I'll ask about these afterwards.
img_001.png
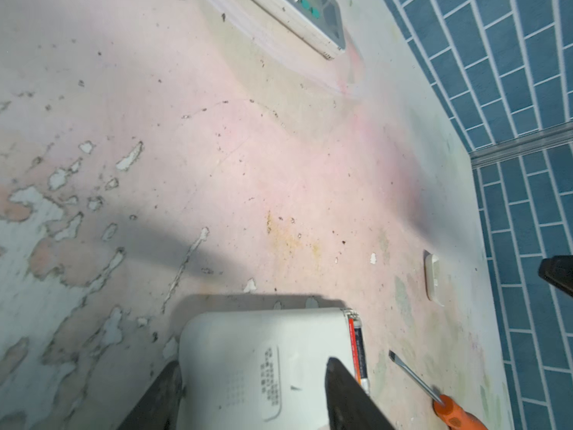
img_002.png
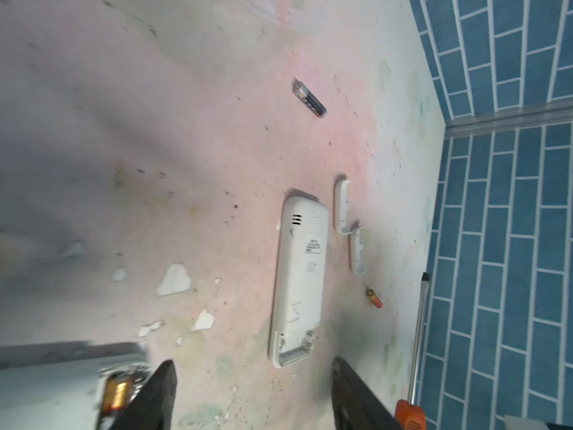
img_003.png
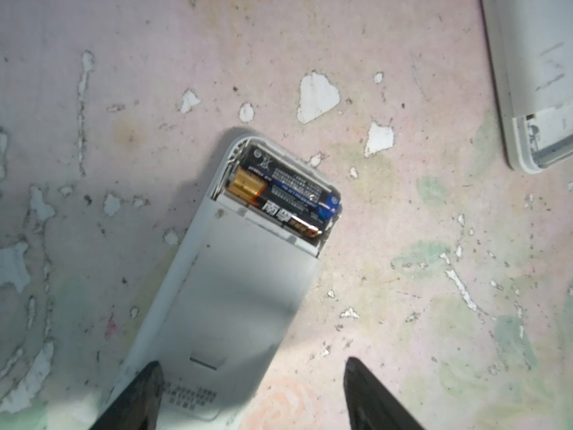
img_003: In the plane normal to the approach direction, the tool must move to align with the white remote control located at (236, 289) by 0.5 centimetres left and 2.2 centimetres up.
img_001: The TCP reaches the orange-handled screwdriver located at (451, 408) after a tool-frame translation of 19.7 centimetres right, 17.5 centimetres down and 8.3 centimetres forward.
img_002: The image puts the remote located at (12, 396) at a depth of 10.2 centimetres.
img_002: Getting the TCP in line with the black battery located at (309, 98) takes 5.4 centimetres right and 7.6 centimetres up.
